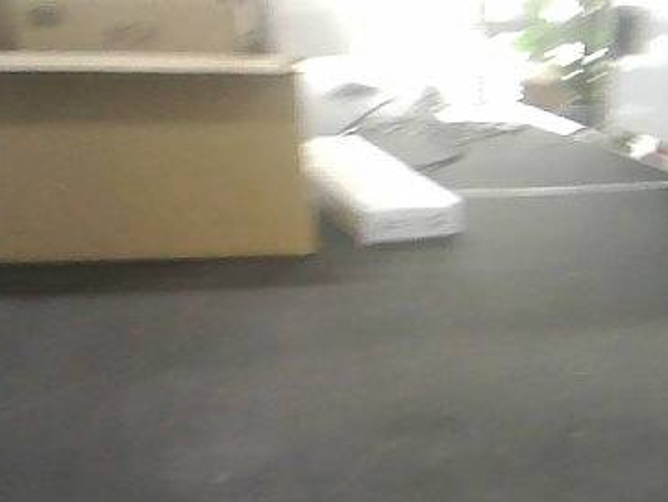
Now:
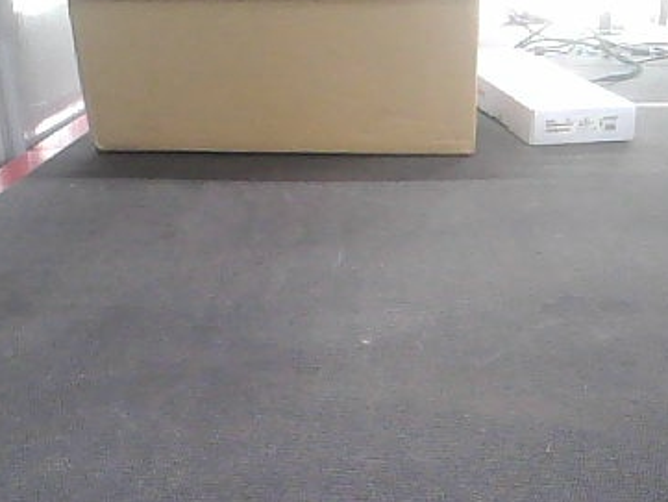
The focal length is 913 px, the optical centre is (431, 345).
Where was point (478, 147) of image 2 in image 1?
[315, 246]
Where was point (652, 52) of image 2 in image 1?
[473, 132]
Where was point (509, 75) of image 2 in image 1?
[342, 167]
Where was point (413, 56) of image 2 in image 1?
[251, 168]
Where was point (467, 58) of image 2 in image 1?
[297, 170]
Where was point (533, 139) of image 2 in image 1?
[368, 238]
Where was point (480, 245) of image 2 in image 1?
[324, 360]
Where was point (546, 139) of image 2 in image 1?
[380, 237]
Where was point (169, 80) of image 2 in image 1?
[5, 196]
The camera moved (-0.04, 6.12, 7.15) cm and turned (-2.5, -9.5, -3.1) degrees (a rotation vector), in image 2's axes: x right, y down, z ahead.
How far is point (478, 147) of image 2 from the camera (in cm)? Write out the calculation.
Match in image 1: (315, 246)
Lens distortion: small
With the camera's turn undone = (315, 246) rotated by (2.5, 9.5, 3.1) degrees = (473, 204)
Disparity in y = 204 - 147 = 57 px
Pixels from centre = 204 - 345 = -141 px
Depth = (focal length * move down - pixels from centre * move ahead) / disparity = (913 * 6.12 - (-141) * 7.15) / 57 = (5587.56 - (-1008.15)) / 57 = 6595.71 / 57 = 115.7 cm
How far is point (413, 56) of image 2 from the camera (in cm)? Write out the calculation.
Match in image 1: (251, 168)
Lens distortion: small
With the camera's turn undone = (251, 168) rotated by (2.5, 9.5, 3.1) degrees = (414, 124)
Disparity in y = 124 - 56 = 68 px
Pixels from centre = 124 - 345 = -221 px
Depth = (focal length * move down - pixels from centre * move ahead) / disparity = (913 * 6.12 - (-221) * 7.15) / 68 = (5587.56 - (-1580.15)) / 68 = 7167.71 / 68 = 105.4 cm
